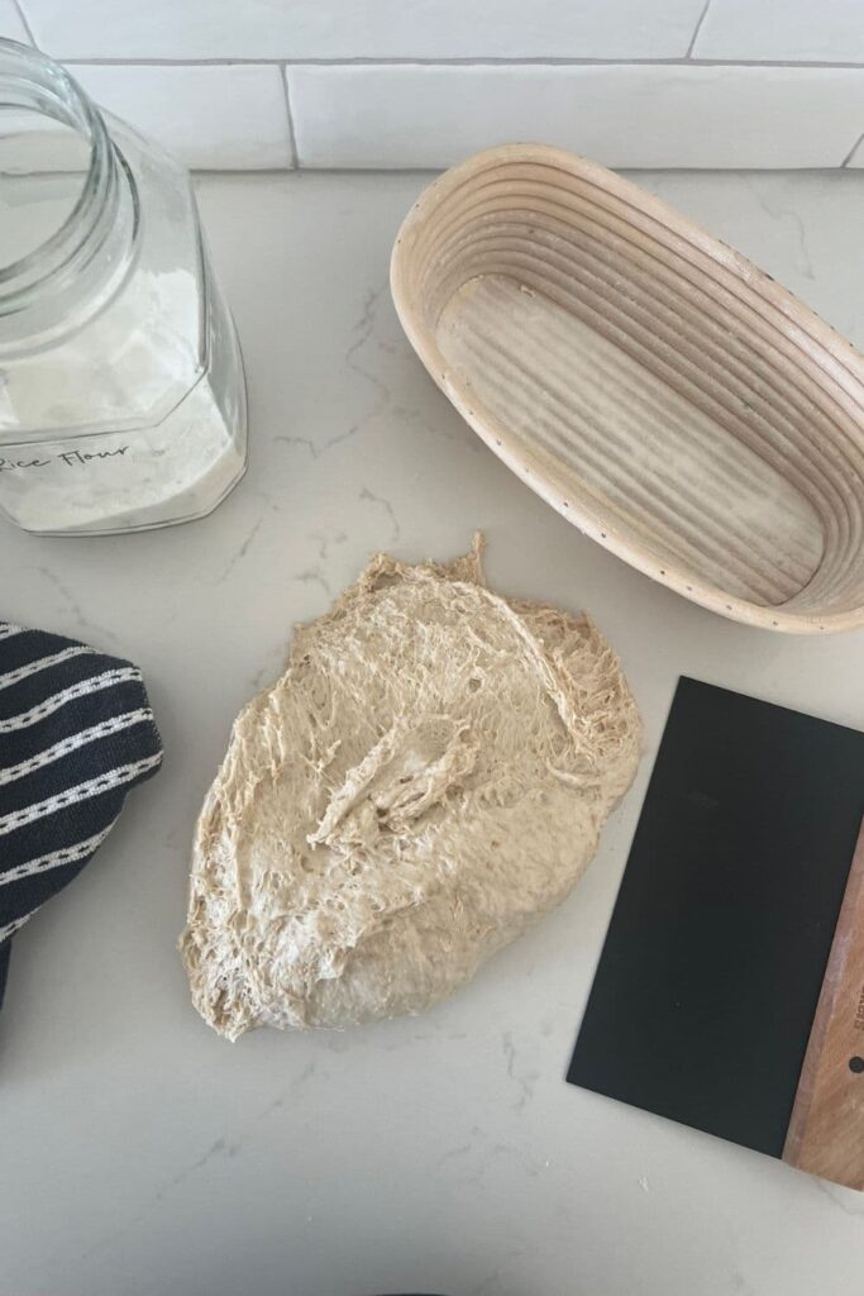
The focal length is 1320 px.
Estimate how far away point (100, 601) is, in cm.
54.2
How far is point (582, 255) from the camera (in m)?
0.55
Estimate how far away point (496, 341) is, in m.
0.57
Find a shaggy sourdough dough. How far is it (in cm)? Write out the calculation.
Position in the image: (401, 799)
Opposite edges: (211, 1024), (564, 611)
Apparent span = sqrt((564 - 211)**2 + (1024 - 611)**2) = 543 px
Physical span ~ 20.0 cm
Distance = focal length * physical span / apparent span = 1320 * 20.0 / 543 = 48.6 cm
